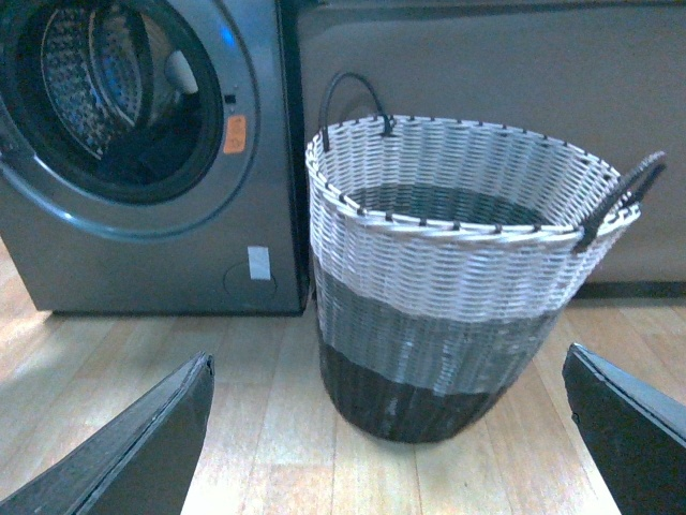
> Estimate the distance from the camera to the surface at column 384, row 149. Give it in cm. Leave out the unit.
76.4
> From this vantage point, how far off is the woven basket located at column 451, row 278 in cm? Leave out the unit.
47.7
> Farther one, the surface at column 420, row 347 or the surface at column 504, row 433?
surface at column 504, row 433
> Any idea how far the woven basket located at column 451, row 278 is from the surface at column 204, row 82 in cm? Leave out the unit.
52.0
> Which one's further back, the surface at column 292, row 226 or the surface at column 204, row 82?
surface at column 292, row 226
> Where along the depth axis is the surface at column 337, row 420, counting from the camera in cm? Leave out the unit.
74.9
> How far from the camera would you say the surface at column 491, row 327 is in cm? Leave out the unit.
51.6
